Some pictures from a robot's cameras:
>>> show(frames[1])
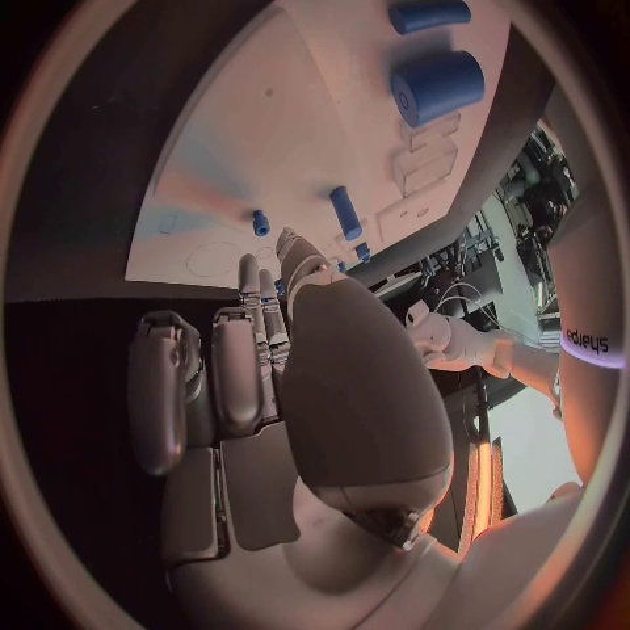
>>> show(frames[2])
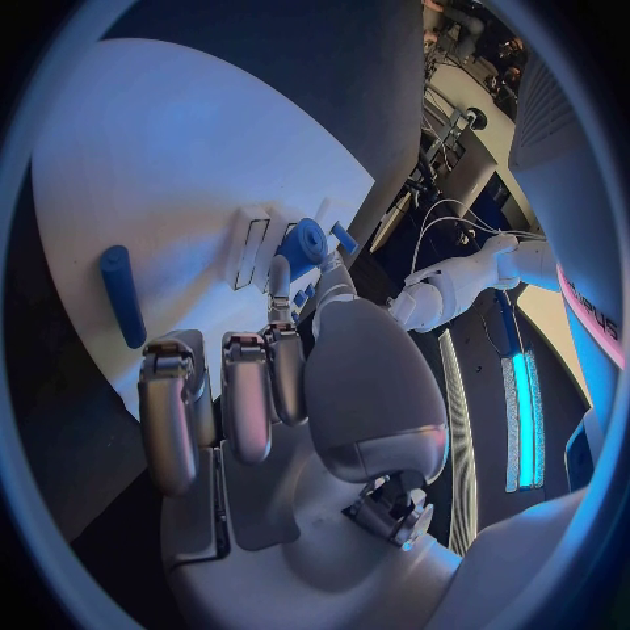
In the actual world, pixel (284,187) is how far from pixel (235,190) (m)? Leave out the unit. 0.045
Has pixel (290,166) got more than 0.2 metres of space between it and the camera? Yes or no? No
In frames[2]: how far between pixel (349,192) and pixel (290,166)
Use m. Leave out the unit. 0.142
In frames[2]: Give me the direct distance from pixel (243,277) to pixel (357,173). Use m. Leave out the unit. 0.190
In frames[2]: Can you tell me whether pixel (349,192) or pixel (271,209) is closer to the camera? pixel (271,209)
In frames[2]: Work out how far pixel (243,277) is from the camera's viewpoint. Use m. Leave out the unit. 0.137
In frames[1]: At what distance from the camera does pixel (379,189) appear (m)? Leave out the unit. 0.175
